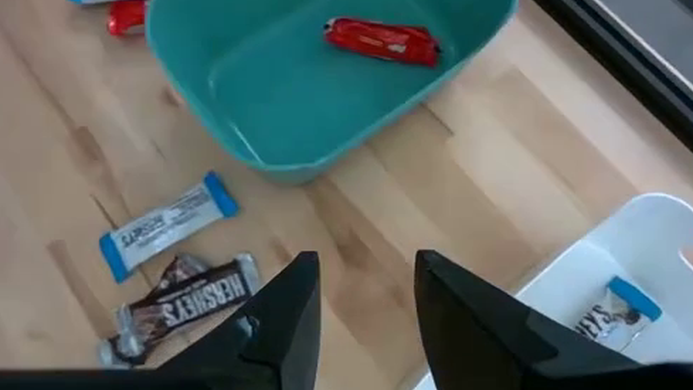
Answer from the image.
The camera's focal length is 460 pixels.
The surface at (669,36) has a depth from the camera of 136.4 cm.
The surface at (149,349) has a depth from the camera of 27.8 cm.
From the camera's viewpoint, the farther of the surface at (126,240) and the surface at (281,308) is the surface at (126,240).
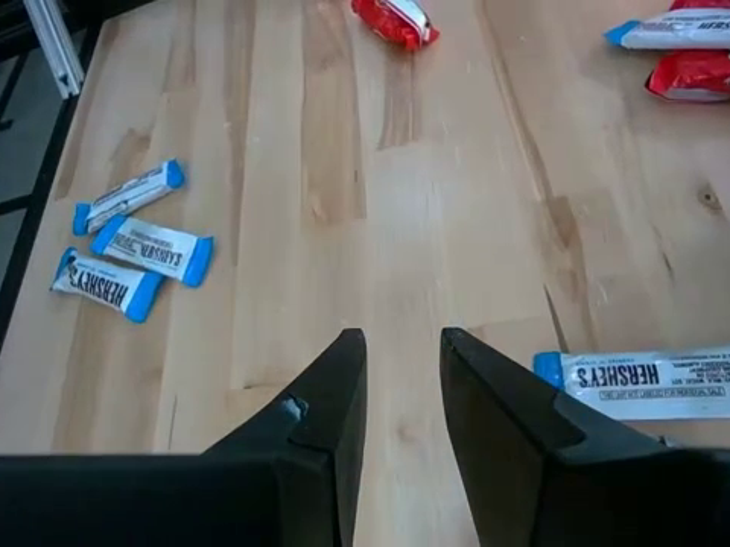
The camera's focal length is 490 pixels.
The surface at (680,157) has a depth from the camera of 24.8 cm.
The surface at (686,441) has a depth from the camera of 19.5 cm.
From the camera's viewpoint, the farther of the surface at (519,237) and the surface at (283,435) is the surface at (519,237).
